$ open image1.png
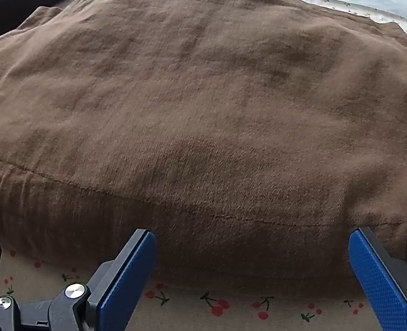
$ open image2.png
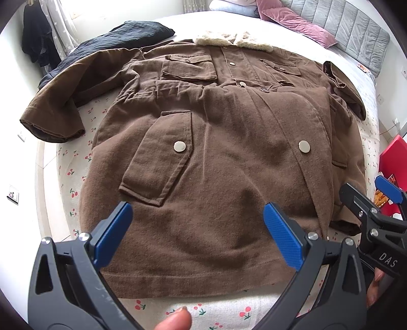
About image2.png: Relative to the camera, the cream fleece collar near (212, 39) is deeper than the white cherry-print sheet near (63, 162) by 16 cm.
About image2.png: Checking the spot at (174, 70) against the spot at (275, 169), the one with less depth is the spot at (275, 169).
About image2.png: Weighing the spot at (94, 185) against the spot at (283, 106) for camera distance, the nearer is the spot at (94, 185).
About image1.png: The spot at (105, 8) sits 24 cm from the camera.
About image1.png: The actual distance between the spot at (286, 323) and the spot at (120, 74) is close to 20 cm.
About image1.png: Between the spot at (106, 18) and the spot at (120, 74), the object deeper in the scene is the spot at (106, 18).
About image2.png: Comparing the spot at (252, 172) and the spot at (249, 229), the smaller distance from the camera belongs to the spot at (249, 229).
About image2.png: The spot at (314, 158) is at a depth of 13 cm.
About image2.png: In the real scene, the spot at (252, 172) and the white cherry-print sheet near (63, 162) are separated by 30 cm, point to point.
